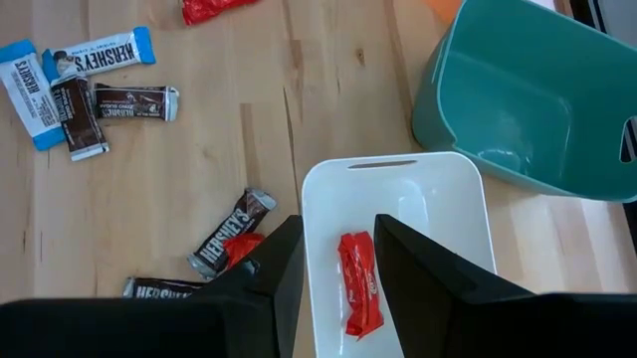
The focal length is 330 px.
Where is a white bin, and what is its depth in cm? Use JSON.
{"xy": [421, 188], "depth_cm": 31.4}
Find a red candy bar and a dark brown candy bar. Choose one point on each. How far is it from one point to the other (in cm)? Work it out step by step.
Red candy bar: at (365, 321), depth ≈ 27.4 cm
Dark brown candy bar: at (255, 204), depth ≈ 28.7 cm
Difference in the image plane ≈ 13.8 cm
Depth difference = 28.7 - 27.4 = 1.3 cm
Straight-line distance = sqrt(difference in the image plane^2 + depth difference^2) = sqrt(13.8^2 + 1.3^2) = 13.9 cm
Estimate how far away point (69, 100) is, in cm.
27.3
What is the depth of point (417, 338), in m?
0.075
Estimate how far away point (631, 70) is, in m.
0.298
